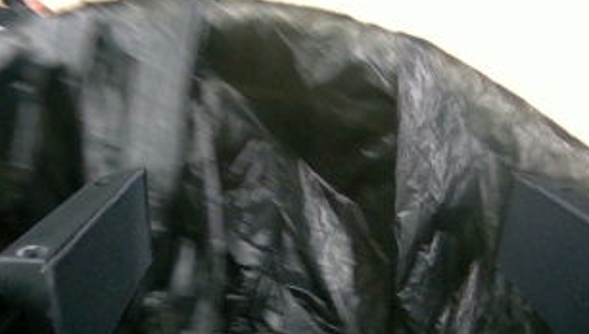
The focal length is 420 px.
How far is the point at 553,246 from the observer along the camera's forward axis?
82 millimetres

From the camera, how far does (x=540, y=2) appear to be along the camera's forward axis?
360 mm

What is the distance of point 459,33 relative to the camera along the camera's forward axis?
34.3cm

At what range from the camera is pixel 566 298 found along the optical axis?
0.256 feet

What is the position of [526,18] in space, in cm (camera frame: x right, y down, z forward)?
(19.6, -12.6, 35.3)

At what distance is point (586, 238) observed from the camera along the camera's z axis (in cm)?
7.4

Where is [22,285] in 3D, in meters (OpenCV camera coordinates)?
(-0.039, 0.017, 0.058)

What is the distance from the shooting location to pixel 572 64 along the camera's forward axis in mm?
339

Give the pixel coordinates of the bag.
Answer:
(307, 215)

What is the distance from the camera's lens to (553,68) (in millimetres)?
337

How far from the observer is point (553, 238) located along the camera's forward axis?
0.082m
